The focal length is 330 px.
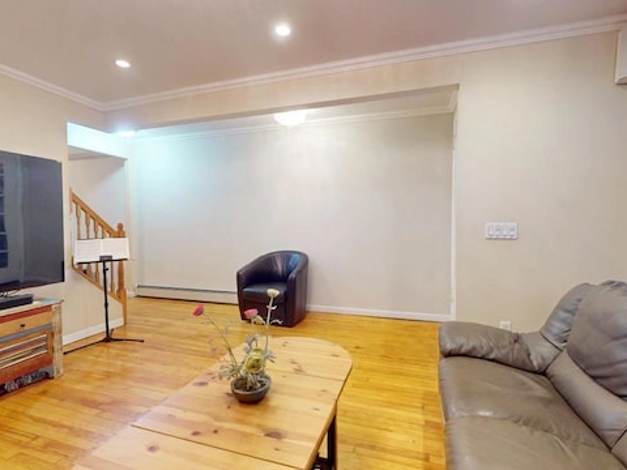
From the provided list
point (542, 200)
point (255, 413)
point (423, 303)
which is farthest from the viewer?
point (423, 303)

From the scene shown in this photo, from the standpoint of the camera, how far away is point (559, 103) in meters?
2.33

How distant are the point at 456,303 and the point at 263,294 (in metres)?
2.08

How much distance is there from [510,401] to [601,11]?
2.49 m

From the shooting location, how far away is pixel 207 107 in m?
3.31

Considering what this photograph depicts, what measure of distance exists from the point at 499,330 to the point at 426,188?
2.32 metres

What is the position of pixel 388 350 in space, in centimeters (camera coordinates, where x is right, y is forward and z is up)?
(73, 316, -112)

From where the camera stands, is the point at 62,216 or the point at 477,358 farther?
the point at 62,216

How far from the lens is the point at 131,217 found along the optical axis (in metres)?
5.47

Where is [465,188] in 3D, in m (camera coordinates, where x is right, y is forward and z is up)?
(1.20, 2.55, 0.37)

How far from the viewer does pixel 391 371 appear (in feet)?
8.95

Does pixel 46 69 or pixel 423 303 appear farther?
pixel 423 303

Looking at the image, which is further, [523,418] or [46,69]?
[46,69]

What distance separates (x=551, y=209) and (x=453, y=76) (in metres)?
1.26

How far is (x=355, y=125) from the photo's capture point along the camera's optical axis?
4.28 meters

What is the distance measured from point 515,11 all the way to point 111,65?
3.12m

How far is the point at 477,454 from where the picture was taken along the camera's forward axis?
109 centimetres

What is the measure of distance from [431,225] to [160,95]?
3.41 m

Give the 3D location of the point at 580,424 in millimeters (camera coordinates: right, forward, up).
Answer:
(1115, 1343, -792)

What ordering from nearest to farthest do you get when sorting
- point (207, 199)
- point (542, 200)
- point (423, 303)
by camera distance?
point (542, 200)
point (423, 303)
point (207, 199)

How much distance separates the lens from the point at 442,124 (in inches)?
156

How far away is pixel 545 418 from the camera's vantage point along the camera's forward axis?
4.43 feet

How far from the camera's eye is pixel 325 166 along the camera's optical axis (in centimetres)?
445
